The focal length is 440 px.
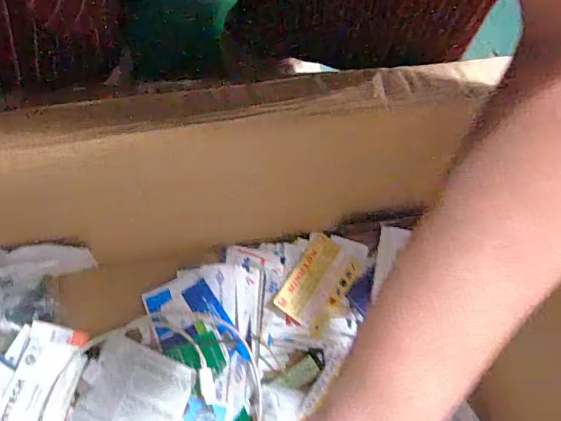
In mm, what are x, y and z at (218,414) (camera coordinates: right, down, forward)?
(-57, 175, 385)

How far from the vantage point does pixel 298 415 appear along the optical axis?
1.301 ft

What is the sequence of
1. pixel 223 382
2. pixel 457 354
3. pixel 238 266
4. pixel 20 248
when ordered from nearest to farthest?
pixel 457 354, pixel 20 248, pixel 223 382, pixel 238 266

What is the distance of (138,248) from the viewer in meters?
0.422

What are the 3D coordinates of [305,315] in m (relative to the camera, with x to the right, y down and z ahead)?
(0.019, 0.097, 0.422)

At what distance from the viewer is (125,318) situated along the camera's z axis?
0.408m

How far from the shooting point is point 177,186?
17.34 inches

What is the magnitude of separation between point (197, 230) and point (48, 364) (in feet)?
0.595

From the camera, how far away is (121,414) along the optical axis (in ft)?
1.247

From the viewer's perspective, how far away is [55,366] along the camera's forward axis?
374mm

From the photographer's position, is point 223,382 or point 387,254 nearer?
point 223,382

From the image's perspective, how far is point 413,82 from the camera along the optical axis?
264 mm

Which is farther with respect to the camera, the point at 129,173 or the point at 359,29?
the point at 129,173

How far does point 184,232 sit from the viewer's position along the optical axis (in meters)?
0.441

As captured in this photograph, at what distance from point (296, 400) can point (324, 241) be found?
14.9 cm

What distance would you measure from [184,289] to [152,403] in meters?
0.102

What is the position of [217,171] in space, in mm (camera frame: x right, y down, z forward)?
(-68, -40, 451)

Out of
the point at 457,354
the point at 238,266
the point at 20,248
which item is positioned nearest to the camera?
the point at 457,354

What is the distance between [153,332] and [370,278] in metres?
0.217

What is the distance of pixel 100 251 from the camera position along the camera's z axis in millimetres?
402

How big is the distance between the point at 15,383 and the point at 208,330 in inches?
6.70

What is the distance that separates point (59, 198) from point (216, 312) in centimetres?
17.9

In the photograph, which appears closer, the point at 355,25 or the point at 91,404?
the point at 355,25
